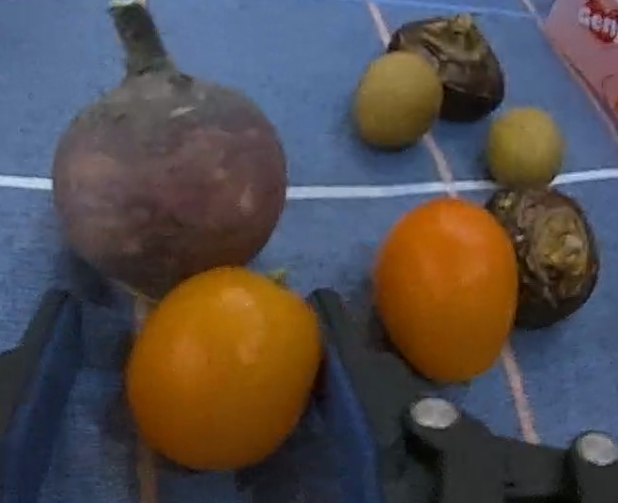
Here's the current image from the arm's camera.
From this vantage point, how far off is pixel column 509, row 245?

12.9 centimeters.

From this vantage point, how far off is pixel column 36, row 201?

13.1 centimeters.

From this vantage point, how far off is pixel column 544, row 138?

16.3 centimeters.

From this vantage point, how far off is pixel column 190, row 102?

10.5 centimeters.

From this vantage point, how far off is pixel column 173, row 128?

10.1 centimeters.

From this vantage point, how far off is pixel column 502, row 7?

23.5 centimeters.

